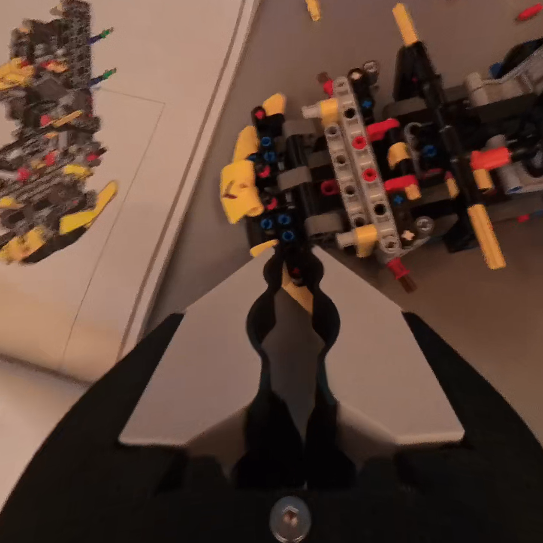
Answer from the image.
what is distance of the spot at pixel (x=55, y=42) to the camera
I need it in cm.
21.6 cm
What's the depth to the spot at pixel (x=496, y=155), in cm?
12.5 cm
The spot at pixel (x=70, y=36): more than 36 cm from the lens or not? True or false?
false
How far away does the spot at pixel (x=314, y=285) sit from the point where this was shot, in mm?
127 mm
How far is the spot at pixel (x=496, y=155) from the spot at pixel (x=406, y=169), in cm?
3.3 cm
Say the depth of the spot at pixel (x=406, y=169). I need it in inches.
5.6 in
